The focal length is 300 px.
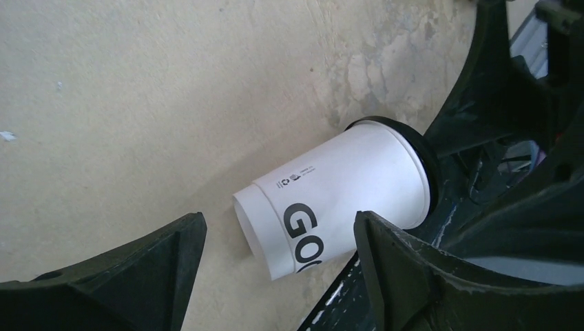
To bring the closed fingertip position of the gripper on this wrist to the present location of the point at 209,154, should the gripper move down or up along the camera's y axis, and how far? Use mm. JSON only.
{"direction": "up", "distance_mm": 35}

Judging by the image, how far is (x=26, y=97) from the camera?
0.16 m

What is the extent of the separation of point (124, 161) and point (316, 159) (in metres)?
0.12

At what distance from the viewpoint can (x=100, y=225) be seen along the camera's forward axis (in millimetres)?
179

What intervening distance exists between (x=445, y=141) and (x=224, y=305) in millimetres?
207

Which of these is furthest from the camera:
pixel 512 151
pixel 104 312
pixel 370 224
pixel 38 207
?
pixel 512 151

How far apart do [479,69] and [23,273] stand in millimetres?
302

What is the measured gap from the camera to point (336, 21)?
26.6cm

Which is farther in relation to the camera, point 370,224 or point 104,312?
point 370,224

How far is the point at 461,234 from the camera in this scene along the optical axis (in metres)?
0.16

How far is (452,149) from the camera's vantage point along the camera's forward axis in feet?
0.77

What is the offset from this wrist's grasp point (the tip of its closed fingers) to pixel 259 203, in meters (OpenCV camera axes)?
(-0.013, -0.005, 0.021)

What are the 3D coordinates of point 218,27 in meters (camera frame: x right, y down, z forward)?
(-0.057, -0.103, 0.215)

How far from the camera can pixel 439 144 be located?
233 millimetres

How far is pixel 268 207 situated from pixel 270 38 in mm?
142

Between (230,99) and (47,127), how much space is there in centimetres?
11.0

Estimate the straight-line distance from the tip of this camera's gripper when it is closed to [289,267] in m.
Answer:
0.04

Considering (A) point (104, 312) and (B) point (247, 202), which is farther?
(B) point (247, 202)

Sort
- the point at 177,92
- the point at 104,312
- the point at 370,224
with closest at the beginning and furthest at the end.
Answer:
the point at 104,312 < the point at 370,224 < the point at 177,92

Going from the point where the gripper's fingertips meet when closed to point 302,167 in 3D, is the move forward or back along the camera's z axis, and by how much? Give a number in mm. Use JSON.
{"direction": "forward", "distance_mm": 37}

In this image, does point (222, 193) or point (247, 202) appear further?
point (222, 193)

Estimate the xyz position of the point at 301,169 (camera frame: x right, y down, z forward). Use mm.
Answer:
(3, 1, 184)

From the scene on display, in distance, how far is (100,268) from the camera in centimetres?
7.8

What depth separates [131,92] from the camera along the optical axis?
188 millimetres

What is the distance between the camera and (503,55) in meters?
0.19

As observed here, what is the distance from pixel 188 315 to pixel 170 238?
4.86 inches

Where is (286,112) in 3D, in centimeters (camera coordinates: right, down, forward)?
(-0.8, -4.6, 24.0)
